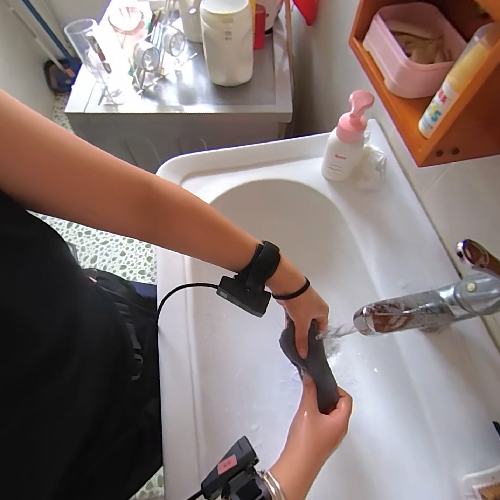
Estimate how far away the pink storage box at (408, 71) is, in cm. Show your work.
Edge pixels: (438, 9), (387, 88)
Physical span ≈ 12.0 cm
Span in pixels = √((438 - 387)² + (88 - 9)²) = 94 px
Focal length ≈ 270 px
Distance = focal length × physical span / span in pixels = 270 × 12.0 / 94 = 34.5 cm
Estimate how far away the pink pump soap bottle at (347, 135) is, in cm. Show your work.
Edge pixels: (358, 90), (336, 181)
Physical span ≈ 16.6 cm
Span in pixels = √((358 - 336)² + (181 - 90)²) = 94 px
Distance = focal length × physical span / span in pixels = 270 × 16.6 / 94 = 47.7 cm
